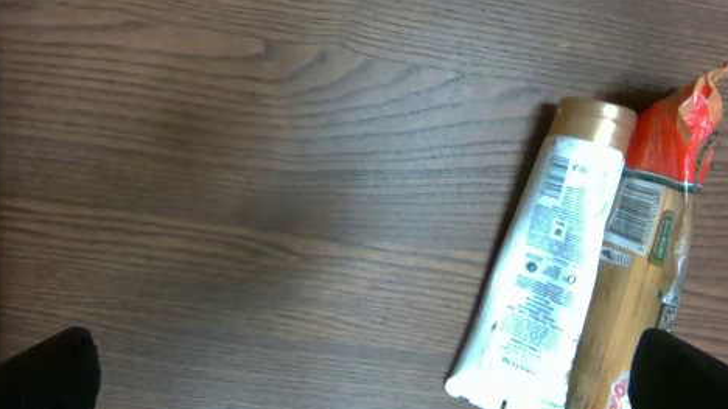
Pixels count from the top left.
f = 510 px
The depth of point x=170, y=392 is 34.1 centimetres.
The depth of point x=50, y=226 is 32.1 centimetres.
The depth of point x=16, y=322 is 32.7 centimetres.
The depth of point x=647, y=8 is 34.2 centimetres.
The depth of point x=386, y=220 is 34.1 centimetres.
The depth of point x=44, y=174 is 31.7 centimetres.
